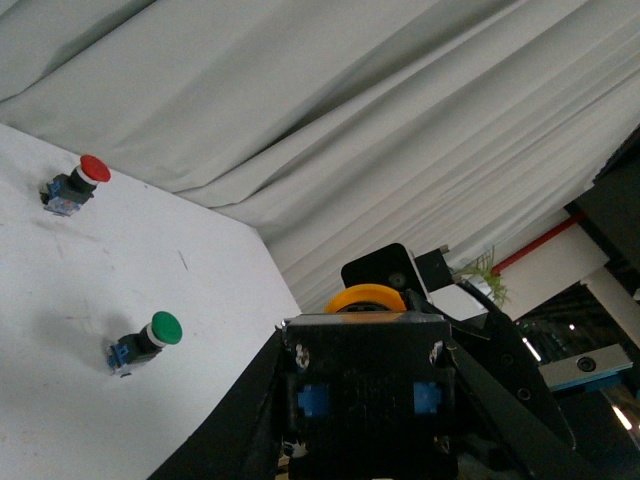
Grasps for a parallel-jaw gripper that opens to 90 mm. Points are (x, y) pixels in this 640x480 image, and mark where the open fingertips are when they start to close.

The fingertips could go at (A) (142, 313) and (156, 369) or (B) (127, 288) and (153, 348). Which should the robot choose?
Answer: A

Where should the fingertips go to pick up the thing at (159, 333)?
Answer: [[138, 317], [154, 364]]

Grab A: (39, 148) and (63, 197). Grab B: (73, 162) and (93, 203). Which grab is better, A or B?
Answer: B

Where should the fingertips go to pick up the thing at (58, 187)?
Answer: [[50, 160], [108, 202]]

